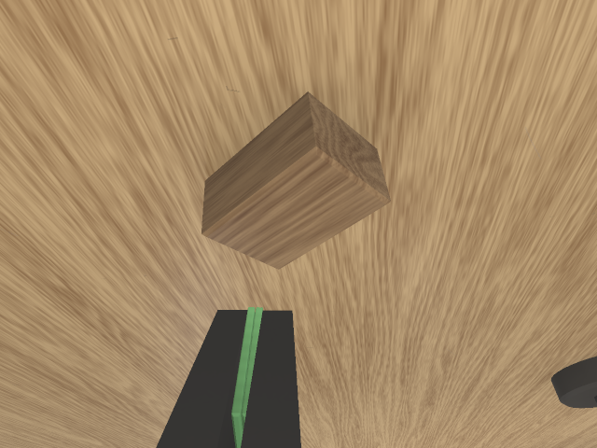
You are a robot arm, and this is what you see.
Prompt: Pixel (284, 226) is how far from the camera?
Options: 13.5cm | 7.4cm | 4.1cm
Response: 13.5cm

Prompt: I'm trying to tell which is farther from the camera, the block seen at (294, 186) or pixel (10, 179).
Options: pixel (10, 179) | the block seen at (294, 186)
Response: pixel (10, 179)

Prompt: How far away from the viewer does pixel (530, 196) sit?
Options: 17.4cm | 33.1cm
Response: 17.4cm

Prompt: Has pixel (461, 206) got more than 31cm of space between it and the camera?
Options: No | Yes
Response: No

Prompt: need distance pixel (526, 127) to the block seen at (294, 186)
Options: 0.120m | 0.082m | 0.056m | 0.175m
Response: 0.082m

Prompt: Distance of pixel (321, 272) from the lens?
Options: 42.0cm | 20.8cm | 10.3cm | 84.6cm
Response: 20.8cm

